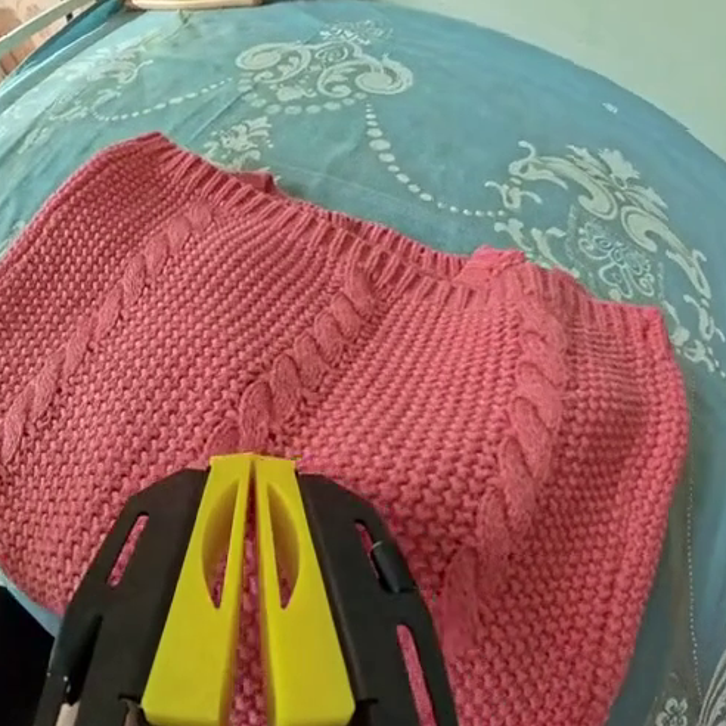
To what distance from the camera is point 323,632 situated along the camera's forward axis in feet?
0.208

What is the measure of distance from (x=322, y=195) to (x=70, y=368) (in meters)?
0.256

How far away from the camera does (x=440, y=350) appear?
0.856 ft

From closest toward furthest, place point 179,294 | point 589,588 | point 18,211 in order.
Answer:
point 589,588 < point 179,294 < point 18,211

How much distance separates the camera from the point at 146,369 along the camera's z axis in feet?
0.700

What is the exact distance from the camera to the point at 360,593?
73 millimetres

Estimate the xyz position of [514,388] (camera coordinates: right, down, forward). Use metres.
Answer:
(0.082, 0.011, 0.222)

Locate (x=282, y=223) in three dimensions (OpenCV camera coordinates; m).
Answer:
(-0.057, -0.109, 0.315)

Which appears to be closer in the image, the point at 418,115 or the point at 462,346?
the point at 462,346

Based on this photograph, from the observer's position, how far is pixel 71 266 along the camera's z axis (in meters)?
0.256

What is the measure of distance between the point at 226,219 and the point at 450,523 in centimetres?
26.8

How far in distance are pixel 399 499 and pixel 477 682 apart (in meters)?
0.094

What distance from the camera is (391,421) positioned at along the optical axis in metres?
0.209

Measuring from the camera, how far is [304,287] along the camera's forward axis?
11.10 inches

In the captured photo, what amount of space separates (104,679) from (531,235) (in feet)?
1.360

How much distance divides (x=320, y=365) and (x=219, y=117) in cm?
36.7

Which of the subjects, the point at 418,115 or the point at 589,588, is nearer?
the point at 589,588

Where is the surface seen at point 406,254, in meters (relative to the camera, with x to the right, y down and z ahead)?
(0.036, -0.085, 0.332)

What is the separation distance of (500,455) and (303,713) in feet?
0.541

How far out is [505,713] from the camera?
5.73 inches

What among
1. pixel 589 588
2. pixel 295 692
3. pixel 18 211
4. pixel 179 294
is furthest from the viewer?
pixel 18 211

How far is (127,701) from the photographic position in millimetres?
41

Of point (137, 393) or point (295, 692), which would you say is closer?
point (295, 692)
